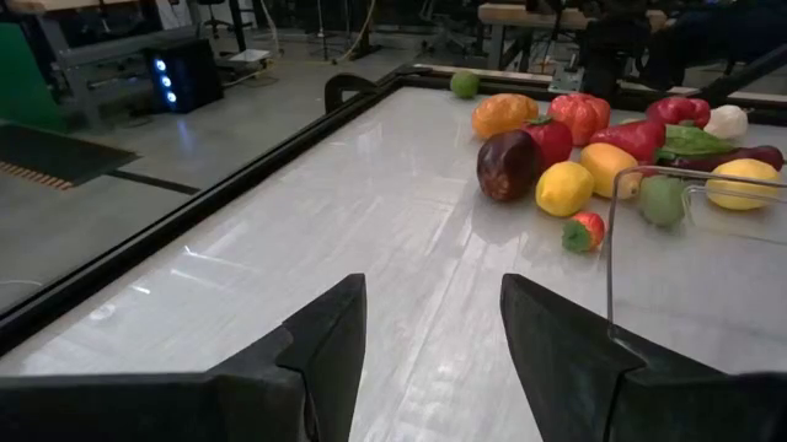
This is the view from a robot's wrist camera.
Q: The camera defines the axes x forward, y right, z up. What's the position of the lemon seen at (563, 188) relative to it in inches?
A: 15.0, 6.3, 1.4
